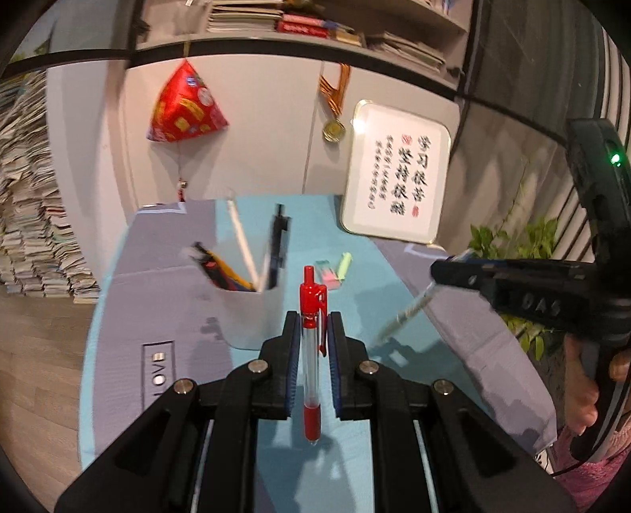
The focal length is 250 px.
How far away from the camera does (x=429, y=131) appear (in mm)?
379

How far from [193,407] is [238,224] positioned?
17.7cm

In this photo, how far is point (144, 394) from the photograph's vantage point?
16.5 centimetres

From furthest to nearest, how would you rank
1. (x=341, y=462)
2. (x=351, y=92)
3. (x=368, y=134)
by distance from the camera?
(x=351, y=92) > (x=368, y=134) > (x=341, y=462)

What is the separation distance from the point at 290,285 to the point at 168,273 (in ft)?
0.559

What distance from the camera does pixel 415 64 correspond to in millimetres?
614

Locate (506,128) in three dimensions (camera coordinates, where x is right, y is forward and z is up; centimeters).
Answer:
(64.6, 54.9, 43.3)

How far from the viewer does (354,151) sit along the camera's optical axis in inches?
15.15

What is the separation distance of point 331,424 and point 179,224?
376 millimetres

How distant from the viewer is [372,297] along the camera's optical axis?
0.318 m

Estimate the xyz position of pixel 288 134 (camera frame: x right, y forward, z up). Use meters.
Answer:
(-0.073, 0.599, 0.329)

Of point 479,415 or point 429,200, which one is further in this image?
point 429,200

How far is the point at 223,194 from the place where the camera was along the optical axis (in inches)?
25.90

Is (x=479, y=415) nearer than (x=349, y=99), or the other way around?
(x=479, y=415)

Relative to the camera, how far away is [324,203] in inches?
19.45

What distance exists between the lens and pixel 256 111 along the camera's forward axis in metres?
0.531

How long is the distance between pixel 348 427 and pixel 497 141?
3.028 ft

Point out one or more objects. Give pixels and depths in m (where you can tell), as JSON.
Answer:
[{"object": "red click pen", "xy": [311, 356], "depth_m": 0.119}, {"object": "white pen cup", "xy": [251, 312], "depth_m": 0.192}, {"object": "clear pen", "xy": [407, 314]}]
